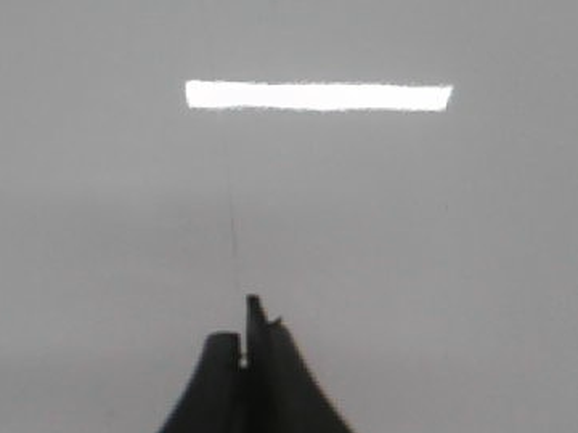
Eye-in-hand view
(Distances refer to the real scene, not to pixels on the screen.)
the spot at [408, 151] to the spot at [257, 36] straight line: 76mm.
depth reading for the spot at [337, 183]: 318mm.
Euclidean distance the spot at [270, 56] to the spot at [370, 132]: 50mm.
